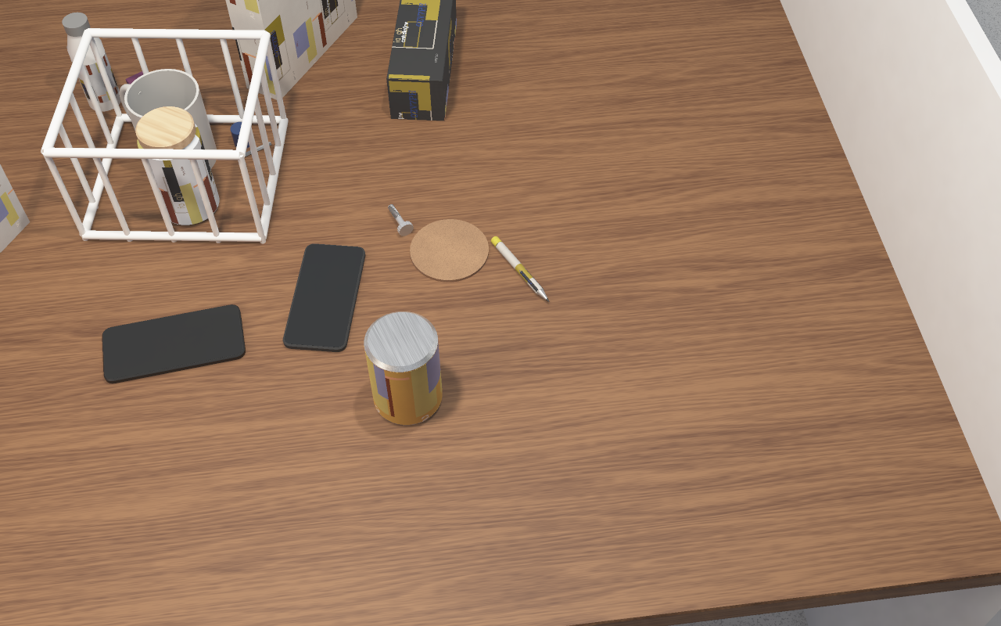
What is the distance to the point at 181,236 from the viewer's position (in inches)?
52.32

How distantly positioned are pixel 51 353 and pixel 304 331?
0.920 feet

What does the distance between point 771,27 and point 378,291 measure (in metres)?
0.694

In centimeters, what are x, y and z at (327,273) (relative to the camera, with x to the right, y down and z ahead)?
(-20.0, -4.6, 130.0)

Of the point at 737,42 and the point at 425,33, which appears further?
the point at 737,42

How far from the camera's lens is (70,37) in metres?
1.383

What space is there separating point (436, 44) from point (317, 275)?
0.357m

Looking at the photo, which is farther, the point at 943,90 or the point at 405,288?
the point at 405,288

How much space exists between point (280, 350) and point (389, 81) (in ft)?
1.256

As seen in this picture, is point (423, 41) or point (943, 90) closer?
point (943, 90)

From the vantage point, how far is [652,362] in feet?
4.054

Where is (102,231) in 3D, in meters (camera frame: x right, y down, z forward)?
(-0.471, -0.097, 1.333)

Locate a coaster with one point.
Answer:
[449,250]

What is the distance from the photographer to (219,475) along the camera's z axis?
1.154 m

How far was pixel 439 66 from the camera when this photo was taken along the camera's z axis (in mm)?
1416

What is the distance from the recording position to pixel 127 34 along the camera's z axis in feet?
4.381

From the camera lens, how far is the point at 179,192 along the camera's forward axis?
1301mm

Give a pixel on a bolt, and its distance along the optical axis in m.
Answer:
(403, 224), 1.329 m

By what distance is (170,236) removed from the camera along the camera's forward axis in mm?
1329
